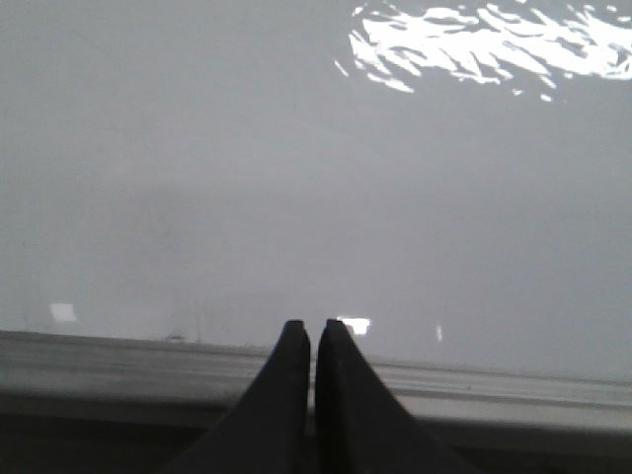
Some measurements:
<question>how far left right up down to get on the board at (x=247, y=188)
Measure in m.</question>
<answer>0.023 left, then 0.021 up</answer>
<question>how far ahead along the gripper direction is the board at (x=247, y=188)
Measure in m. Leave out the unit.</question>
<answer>0.069</answer>
